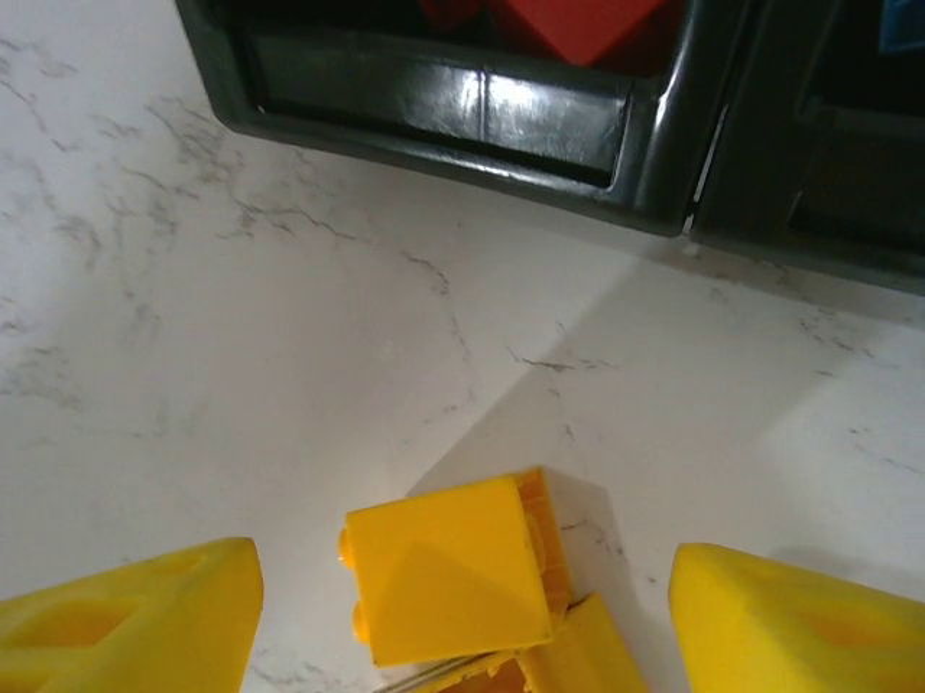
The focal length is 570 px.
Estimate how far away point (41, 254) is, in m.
0.20
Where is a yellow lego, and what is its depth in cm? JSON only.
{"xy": [460, 569], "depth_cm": 11.2}
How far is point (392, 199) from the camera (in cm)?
16.3
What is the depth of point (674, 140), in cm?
9.8
